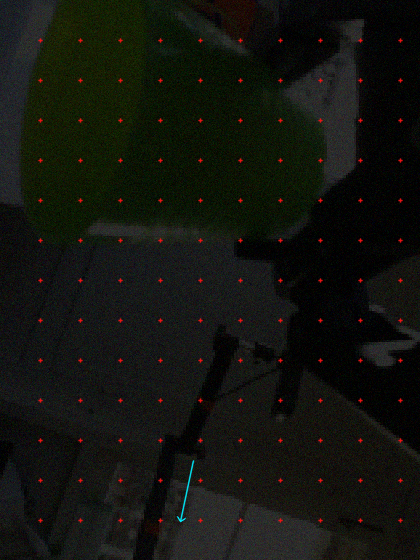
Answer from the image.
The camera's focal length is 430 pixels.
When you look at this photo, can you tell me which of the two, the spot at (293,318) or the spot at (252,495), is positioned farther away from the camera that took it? spot at (252,495)
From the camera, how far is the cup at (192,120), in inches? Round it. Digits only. 4
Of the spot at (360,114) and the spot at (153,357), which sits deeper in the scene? spot at (153,357)
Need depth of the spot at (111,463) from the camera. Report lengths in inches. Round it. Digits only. 55
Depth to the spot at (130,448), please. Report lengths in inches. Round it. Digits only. 53
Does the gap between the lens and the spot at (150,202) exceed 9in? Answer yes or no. no
